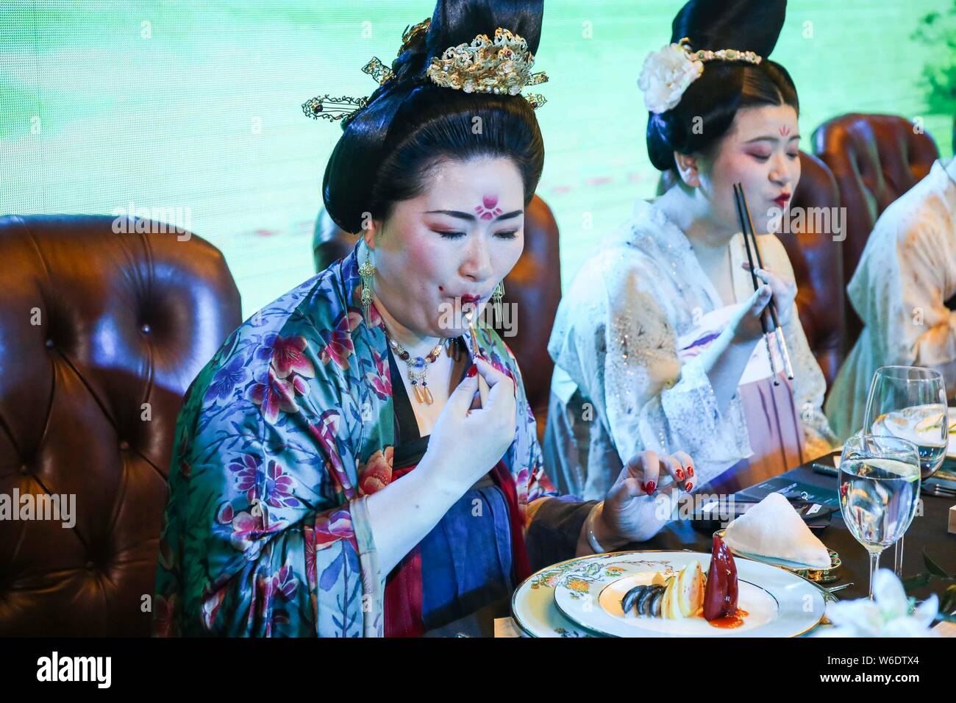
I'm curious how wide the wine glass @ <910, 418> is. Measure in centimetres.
8.5 cm
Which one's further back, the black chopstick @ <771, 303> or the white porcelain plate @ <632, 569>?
the black chopstick
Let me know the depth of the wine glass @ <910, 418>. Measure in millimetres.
1582 mm
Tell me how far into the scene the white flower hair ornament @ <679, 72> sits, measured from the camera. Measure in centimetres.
191.7 cm
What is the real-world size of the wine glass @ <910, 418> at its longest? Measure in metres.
0.216 m
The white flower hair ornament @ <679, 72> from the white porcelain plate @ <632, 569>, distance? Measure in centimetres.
74.4 cm
